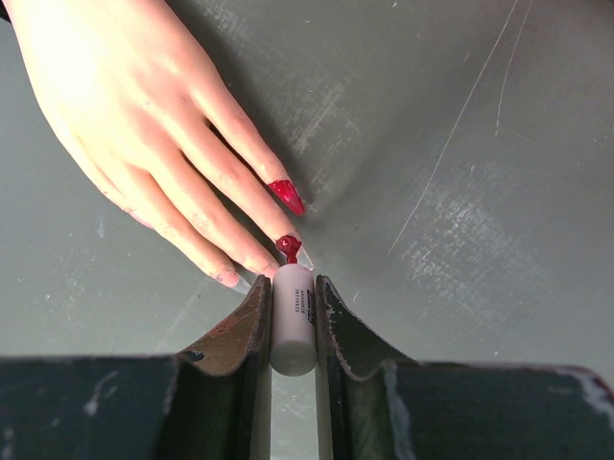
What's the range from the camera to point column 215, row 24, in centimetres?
I'd estimate 16.8 cm.

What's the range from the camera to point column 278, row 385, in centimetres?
I'd estimate 22.6 cm.

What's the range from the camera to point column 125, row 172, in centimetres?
I'd estimate 16.4 cm.

